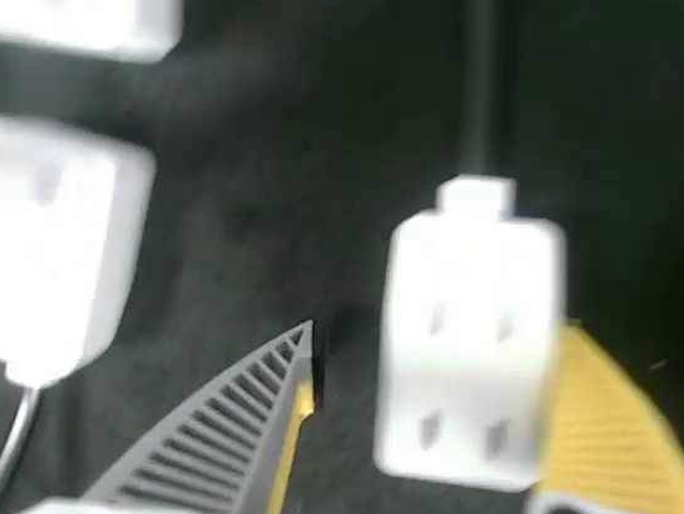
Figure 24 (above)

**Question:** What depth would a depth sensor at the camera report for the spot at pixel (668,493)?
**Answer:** From where the picture was taken, the spot at pixel (668,493) is about 79 millimeters away.

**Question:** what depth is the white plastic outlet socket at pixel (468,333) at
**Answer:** Seen from the camera, the white plastic outlet socket at pixel (468,333) lies at a depth of 96 millimeters.

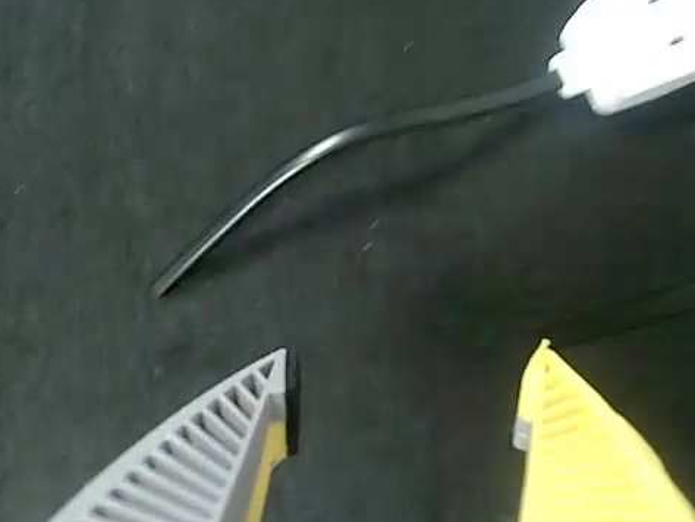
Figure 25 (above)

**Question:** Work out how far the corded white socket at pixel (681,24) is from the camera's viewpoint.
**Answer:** Along the camera's viewing axis, the corded white socket at pixel (681,24) is 170 millimeters out.

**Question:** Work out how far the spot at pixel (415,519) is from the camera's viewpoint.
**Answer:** The camera is separated from the spot at pixel (415,519) by 177 millimeters.

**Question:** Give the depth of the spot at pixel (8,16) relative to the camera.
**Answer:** From the lens, the spot at pixel (8,16) is about 198 millimeters away.

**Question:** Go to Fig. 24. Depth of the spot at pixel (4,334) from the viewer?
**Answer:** The spot at pixel (4,334) appears at a camera distance of 116 millimeters.

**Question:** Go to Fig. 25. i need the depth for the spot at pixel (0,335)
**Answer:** The spot at pixel (0,335) has a depth from the camera of 186 millimeters.

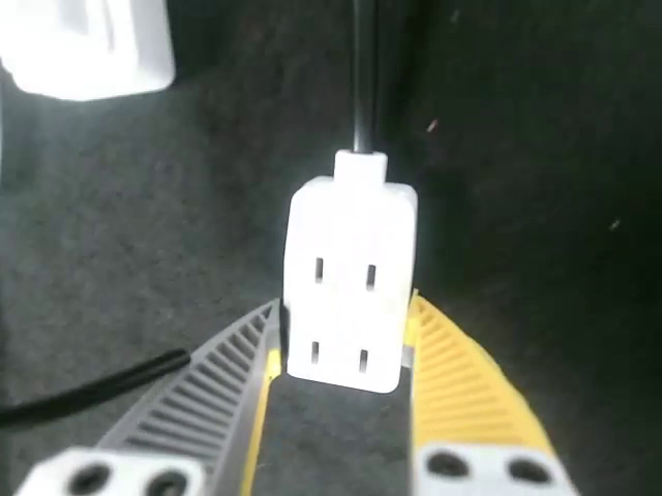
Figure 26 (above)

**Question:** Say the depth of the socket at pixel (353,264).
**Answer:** The estimated depth of the socket at pixel (353,264) from the camera is 108 millimeters.

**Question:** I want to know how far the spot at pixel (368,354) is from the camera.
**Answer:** The range from the camera to the spot at pixel (368,354) is 111 millimeters.

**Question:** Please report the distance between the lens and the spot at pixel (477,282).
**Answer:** Looking through the camera, the spot at pixel (477,282) is about 125 millimeters away.

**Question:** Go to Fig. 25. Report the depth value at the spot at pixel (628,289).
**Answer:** Relative to the camera, the spot at pixel (628,289) sits at a depth of 183 millimeters.

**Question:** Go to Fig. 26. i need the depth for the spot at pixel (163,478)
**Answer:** In camera coordinates, the spot at pixel (163,478) has a depth of 70 millimeters.

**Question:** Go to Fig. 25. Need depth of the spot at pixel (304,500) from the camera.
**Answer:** Measured from the camera, the spot at pixel (304,500) is 179 millimeters away.

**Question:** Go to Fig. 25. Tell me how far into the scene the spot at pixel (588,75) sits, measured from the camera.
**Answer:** As far as I can tell, the spot at pixel (588,75) is 179 millimeters from the camera.

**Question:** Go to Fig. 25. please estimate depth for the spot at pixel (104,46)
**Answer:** The camera sees the spot at pixel (104,46) at a depth of 196 millimeters.

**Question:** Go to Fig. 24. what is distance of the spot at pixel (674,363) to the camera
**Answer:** Looking through the camera, the spot at pixel (674,363) is about 115 millimeters away.

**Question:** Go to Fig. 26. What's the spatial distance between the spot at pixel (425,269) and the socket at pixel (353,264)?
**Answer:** The real-world distance between the spot at pixel (425,269) and the socket at pixel (353,264) is approximately 28 millimeters.

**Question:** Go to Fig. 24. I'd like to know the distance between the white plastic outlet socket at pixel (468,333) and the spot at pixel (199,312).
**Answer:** Measured in 3D, the distance from the white plastic outlet socket at pixel (468,333) to the spot at pixel (199,312) is 63 millimeters.

